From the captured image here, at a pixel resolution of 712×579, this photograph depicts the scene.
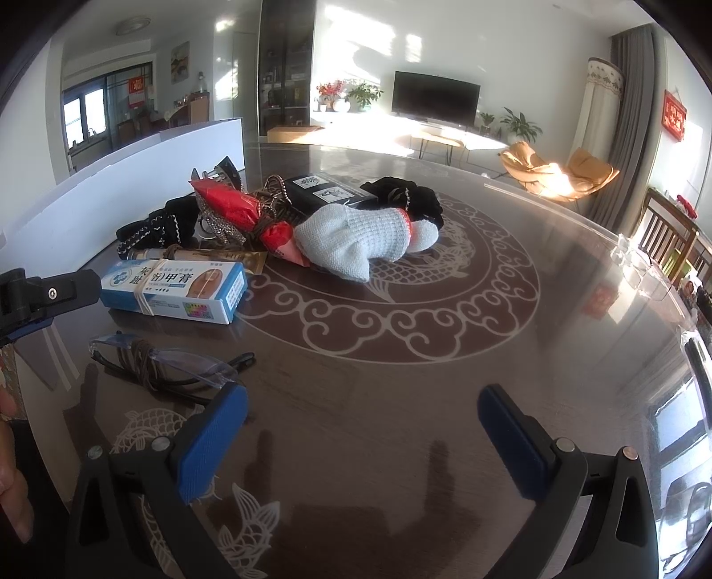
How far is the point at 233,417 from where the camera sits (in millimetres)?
91

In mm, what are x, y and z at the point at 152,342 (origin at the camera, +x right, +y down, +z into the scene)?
(-145, 26, 149)

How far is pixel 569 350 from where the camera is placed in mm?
168

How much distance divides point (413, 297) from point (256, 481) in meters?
0.157

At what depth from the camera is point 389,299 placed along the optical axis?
195 mm

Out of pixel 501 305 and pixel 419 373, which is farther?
pixel 501 305

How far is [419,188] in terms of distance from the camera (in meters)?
0.257

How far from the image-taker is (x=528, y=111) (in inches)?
73.81

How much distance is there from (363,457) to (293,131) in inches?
125.01

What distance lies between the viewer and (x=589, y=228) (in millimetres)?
385

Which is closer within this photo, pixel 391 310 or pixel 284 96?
pixel 391 310

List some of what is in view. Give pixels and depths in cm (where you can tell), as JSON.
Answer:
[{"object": "blue-and-white cream box", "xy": [174, 287], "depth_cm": 15.2}, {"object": "black case", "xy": [325, 192], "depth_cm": 25.6}, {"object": "red packet", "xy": [232, 205], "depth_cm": 19.0}, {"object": "dark table", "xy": [445, 321], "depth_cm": 18.2}, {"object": "pale knit glove", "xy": [356, 236], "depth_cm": 19.5}, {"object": "tall white partition", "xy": [134, 174]}]

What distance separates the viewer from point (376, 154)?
0.516 m

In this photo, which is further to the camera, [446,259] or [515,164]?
[515,164]

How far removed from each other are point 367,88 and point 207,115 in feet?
8.930

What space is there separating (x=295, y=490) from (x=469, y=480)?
0.272 ft

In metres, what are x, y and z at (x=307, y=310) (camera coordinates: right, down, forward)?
(-0.035, 0.004, 0.181)

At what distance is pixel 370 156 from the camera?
1.648ft
